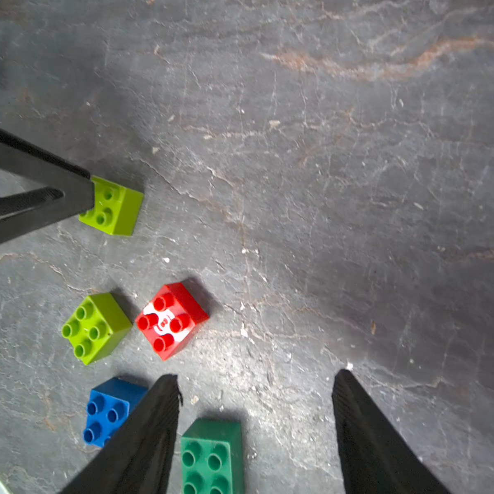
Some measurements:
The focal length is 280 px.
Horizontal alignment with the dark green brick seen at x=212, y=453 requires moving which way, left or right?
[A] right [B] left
[B] left

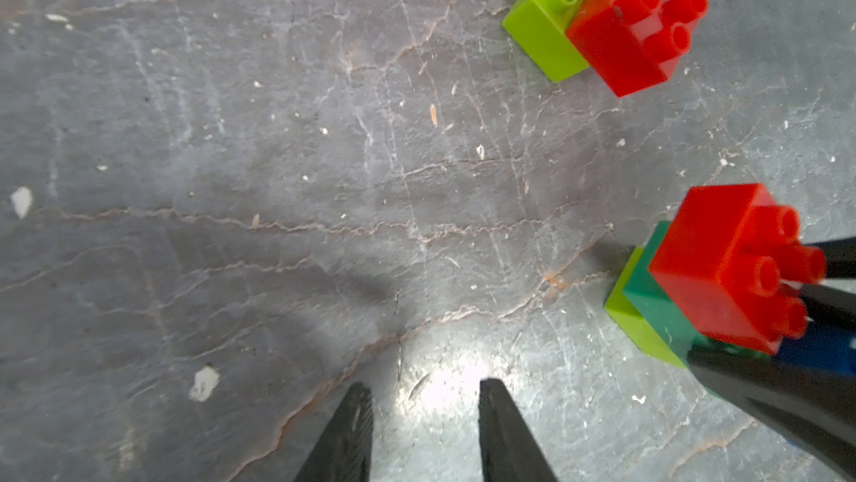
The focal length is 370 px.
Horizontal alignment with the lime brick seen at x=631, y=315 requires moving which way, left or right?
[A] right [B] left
[A] right

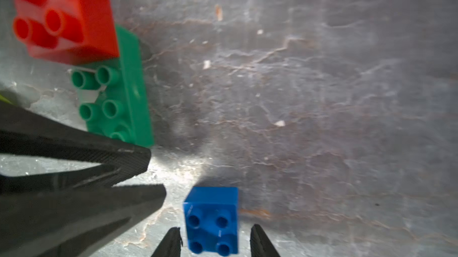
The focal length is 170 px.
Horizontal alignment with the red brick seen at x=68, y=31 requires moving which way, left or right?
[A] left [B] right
[A] left

